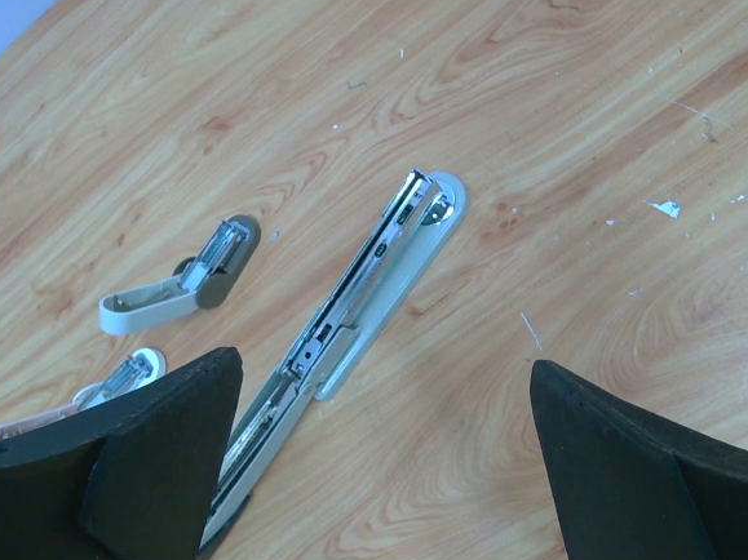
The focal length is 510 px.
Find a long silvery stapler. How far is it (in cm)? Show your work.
Location: (426, 210)
Edge pixels: (292, 347), (343, 382)
Size in the image = sqrt((343 - 292)^2 + (382 - 347)^2) = 62 px
Real size: about 3.7 cm
Distance from the camera = focal length * real size / size in the image = 510 * 3.7 / 62 = 30.4 cm
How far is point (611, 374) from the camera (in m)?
0.254
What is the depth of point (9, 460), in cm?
6.7
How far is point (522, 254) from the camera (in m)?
0.280
